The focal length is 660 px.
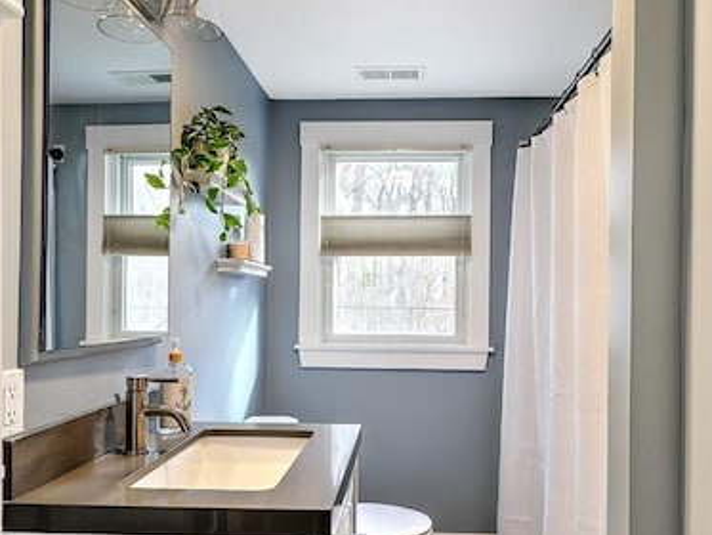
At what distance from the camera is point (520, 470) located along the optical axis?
287cm

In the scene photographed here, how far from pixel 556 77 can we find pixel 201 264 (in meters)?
1.75

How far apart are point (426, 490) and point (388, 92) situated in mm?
1942

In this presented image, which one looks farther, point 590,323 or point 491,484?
point 491,484

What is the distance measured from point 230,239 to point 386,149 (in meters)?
1.01

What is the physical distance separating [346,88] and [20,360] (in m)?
2.24

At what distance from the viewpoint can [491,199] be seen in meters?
3.23

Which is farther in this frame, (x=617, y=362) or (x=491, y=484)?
(x=491, y=484)

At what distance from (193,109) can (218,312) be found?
0.76m

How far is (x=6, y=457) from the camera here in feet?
3.94

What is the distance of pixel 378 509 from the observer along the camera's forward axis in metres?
2.54

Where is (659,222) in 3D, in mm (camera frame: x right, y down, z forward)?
(465, -68, 999)

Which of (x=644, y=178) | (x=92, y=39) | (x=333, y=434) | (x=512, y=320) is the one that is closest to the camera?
(x=644, y=178)

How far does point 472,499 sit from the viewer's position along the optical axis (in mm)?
3191

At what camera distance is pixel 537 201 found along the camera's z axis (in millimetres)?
2778

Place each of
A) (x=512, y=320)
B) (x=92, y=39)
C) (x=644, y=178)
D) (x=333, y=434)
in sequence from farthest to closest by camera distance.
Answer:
(x=512, y=320), (x=333, y=434), (x=92, y=39), (x=644, y=178)

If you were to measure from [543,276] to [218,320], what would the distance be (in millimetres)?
1320

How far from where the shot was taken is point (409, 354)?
10.6 feet

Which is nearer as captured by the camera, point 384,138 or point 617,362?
point 617,362

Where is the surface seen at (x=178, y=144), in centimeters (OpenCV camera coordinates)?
(-56, -39, 213)

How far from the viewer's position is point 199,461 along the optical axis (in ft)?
5.98

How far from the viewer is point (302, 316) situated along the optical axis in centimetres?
330

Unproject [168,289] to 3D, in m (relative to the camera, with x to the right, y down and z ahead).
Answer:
(-0.55, 0.07, 2.00)
